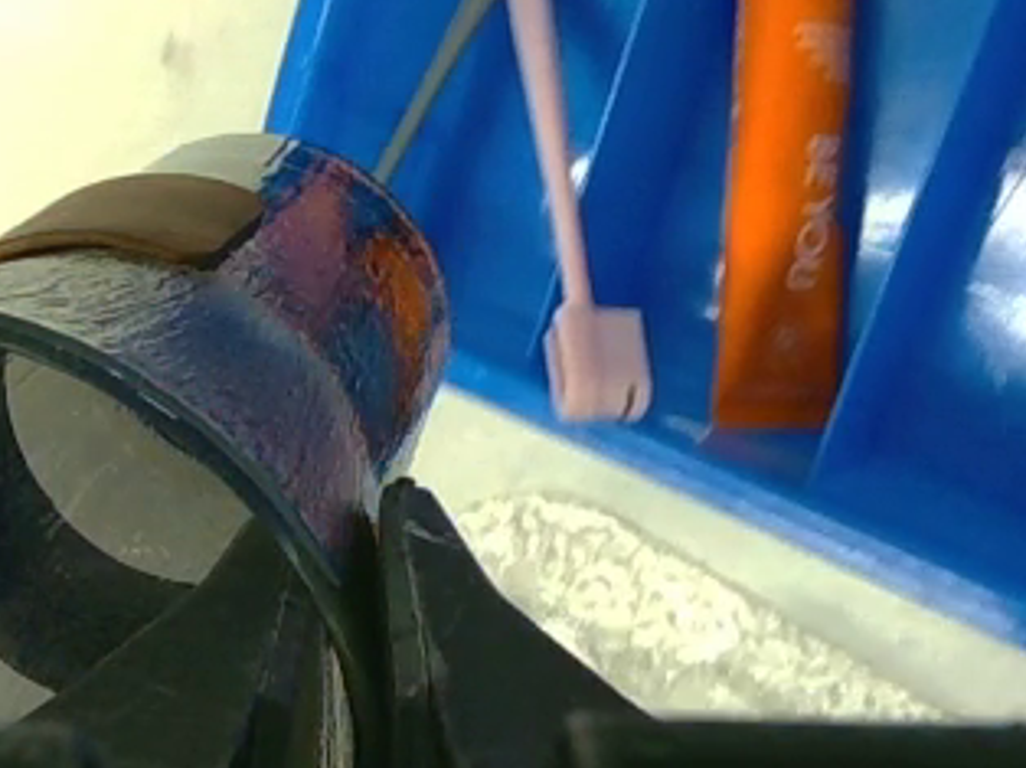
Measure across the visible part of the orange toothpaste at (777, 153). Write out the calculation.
Real size: about 2.9 cm
Edge pixels: (731, 151), (842, 158)
Size in the image = sqrt((842 - 731)^2 + (158 - 151)^2) = 111 px
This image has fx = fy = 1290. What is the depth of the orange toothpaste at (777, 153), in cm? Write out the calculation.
Distance from the camera = focal length * real size / size in the image = 1290 * 2.9 / 111 = 33.7 cm
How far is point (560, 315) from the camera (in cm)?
31.7
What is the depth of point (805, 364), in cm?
34.8
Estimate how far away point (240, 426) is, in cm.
11.4
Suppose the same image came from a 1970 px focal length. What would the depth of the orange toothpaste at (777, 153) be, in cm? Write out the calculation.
Distance from the camera = focal length * real size / size in the image = 1970 * 2.9 / 111 = 51.5 cm
